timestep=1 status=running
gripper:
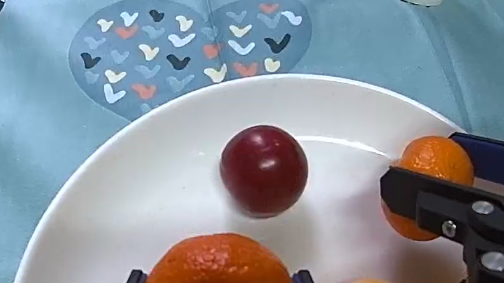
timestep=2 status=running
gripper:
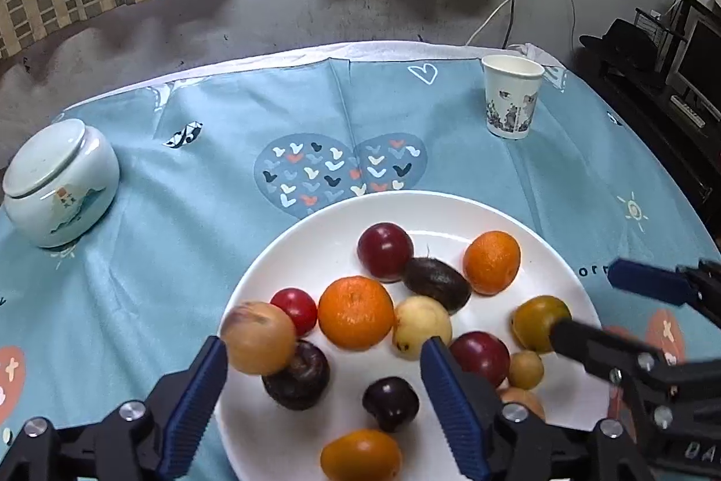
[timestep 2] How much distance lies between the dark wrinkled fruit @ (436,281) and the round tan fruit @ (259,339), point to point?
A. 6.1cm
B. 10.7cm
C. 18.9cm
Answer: B. 10.7cm
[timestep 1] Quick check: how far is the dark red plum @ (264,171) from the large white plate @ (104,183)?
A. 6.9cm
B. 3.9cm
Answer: A. 6.9cm
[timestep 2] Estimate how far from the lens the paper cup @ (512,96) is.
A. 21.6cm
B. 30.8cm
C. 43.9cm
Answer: B. 30.8cm
